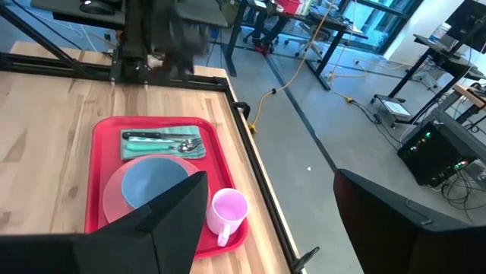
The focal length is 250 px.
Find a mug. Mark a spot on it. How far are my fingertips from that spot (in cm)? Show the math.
Where the fingertips would meet: pixel (271, 179), depth ≈ 10.9 cm
Mug: pixel (228, 209), depth ≈ 60.1 cm
Ahead = object depth - fingertip depth = 60.1 - 10.9 = 49.2 cm
Right of the fingertips ≈ -5.7 cm
Down from the fingertips ≈ 15.7 cm
Total distance = √(ahead² + right² + down²) = √(49.2² + (-5.7)² + 15.7²) = 52.0 cm
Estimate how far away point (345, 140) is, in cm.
265.7
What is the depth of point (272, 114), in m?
2.576
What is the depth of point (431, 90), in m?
4.736
